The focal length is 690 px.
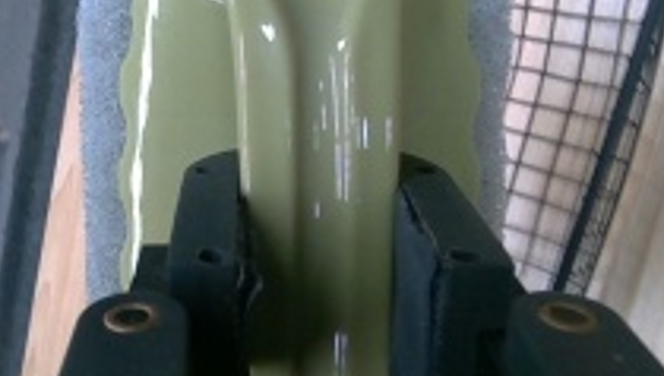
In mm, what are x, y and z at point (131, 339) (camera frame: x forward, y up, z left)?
(66, -15, 20)

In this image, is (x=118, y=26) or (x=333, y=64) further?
(x=118, y=26)

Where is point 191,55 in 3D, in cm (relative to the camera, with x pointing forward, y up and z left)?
(10.2, 2.0, 2.1)

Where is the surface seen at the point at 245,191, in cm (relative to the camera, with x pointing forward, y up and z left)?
(9.2, 0.0, 1.2)

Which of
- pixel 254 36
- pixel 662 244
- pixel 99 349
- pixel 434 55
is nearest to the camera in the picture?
pixel 99 349

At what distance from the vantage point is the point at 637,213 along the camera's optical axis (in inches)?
11.20

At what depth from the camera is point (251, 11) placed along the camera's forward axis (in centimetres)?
8.9

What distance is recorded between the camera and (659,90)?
0.915 feet

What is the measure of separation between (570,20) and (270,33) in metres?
0.239

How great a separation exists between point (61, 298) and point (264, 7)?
41.7 cm

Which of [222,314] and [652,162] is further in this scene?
[652,162]

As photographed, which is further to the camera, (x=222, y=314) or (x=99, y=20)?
(x=99, y=20)

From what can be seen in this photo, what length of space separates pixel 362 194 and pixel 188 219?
2.3 centimetres

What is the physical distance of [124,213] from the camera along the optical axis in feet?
0.395

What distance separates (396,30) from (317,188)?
2.3 centimetres

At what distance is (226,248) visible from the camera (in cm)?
7.8

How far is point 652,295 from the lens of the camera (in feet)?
0.929

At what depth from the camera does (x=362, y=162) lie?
91mm

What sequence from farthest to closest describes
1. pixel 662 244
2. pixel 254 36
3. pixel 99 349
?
pixel 662 244 → pixel 254 36 → pixel 99 349

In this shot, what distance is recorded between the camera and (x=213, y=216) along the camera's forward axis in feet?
0.277

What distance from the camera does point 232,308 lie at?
7.6 centimetres

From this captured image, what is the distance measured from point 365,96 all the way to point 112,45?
49 mm

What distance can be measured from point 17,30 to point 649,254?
141.4 centimetres
